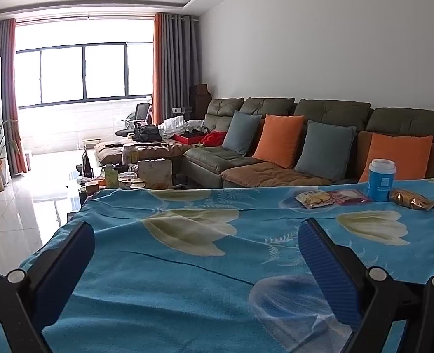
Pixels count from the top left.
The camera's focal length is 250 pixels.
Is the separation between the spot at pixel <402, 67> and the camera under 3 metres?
Yes.

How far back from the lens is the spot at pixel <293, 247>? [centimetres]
31.4 centimetres.

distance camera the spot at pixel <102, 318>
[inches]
7.4 inches.

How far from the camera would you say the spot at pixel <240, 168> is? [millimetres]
1853 millimetres.

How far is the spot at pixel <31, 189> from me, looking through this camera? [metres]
2.438 metres.

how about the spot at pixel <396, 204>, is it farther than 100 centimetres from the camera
No.

